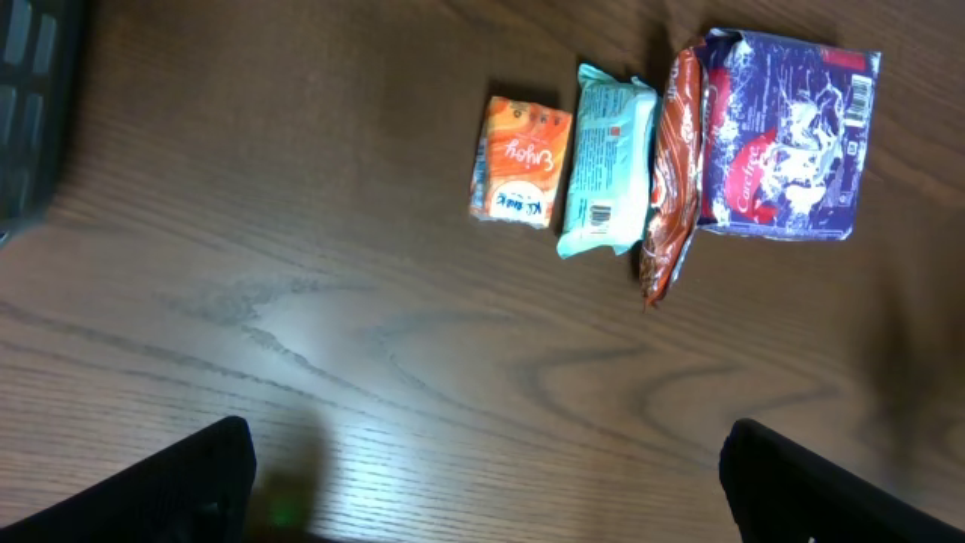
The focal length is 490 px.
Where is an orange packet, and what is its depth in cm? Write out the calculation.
Pixel: (523, 138)
Opposite edges: (508, 221), (531, 102)
Size in the image = √((531 − 508)² + (221 − 102)²) = 121 px
Physical size ≈ 7.5 cm
Distance = focal length × physical size / size in the image = 490 × 7.5 / 121 = 30.4 cm
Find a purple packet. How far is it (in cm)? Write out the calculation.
Pixel: (792, 88)
Opposite edges: (769, 236), (790, 40)
Size in the image = √((790 − 769)² + (236 − 40)²) = 197 px
Physical size ≈ 12.6 cm
Distance = focal length × physical size / size in the image = 490 × 12.6 / 197 = 31.3 cm
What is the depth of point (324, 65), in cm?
30.3
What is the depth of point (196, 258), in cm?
30.4
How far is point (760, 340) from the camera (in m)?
0.406
